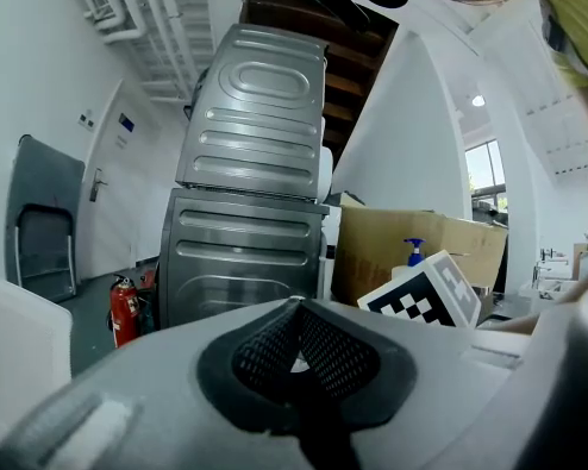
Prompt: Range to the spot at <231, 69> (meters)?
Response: 0.486 m

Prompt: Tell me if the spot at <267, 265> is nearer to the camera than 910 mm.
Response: yes

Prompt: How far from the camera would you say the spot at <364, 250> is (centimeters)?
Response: 63.0 cm

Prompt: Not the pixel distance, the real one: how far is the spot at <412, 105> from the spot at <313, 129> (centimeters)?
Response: 106.0 cm

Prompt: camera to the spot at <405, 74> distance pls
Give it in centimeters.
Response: 96.5 cm

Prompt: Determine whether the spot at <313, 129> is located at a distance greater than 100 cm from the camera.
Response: no

